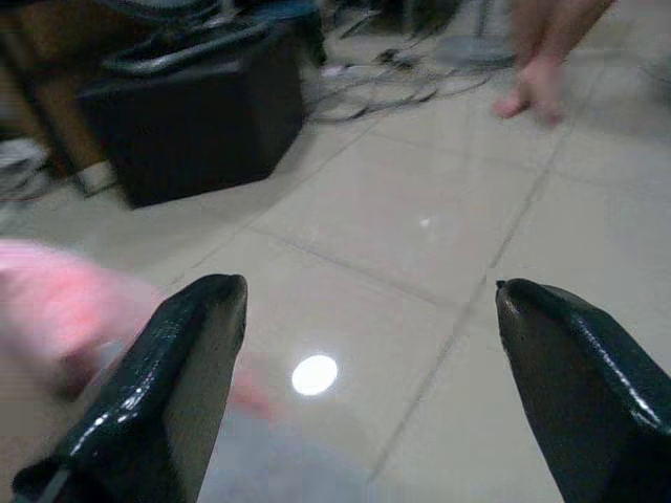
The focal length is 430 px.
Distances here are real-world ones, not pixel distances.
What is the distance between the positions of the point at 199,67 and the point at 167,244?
39.5cm

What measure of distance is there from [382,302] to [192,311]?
74.4 centimetres

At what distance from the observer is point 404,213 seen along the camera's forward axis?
977 mm

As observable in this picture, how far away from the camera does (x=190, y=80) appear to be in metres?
0.910

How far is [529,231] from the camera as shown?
90.3 centimetres

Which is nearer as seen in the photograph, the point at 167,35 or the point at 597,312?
the point at 597,312

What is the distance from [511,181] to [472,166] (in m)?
0.110

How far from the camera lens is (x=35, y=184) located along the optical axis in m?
1.154

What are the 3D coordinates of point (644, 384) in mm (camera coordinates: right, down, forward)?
(44, 19, 61)

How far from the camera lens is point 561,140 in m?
1.156

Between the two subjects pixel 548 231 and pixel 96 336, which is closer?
pixel 96 336

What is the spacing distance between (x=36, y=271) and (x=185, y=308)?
0.418 m

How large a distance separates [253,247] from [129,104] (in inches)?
15.93

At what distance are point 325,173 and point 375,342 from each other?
1.758ft

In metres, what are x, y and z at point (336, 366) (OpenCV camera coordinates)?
(-0.006, 0.191, 0.714)

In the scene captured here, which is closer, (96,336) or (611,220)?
(96,336)

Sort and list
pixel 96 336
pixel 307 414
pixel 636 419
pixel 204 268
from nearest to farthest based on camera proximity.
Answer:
1. pixel 636 419
2. pixel 96 336
3. pixel 307 414
4. pixel 204 268

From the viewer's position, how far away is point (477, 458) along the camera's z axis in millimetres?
587

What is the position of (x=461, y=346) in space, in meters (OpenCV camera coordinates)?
(0.208, 0.161, 0.725)

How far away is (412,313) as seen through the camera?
783mm

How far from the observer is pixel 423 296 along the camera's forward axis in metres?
0.809

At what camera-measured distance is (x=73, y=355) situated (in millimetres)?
334

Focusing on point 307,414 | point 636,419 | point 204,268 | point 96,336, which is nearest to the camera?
point 636,419
